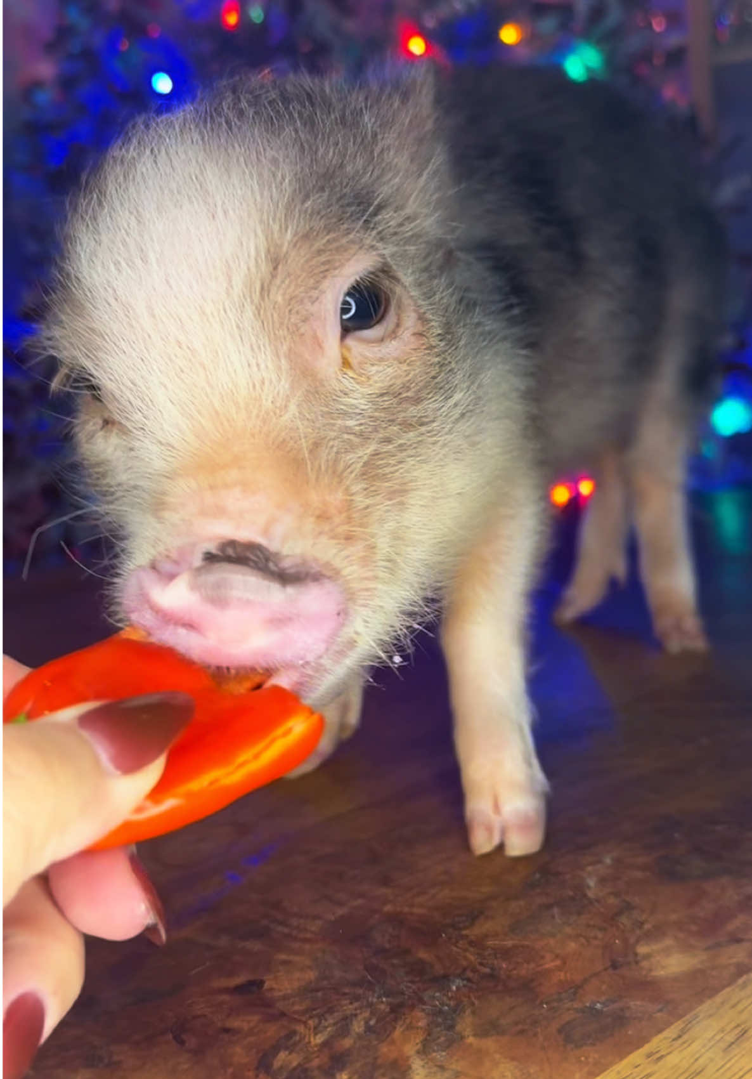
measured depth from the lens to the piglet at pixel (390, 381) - 37.9 cm.
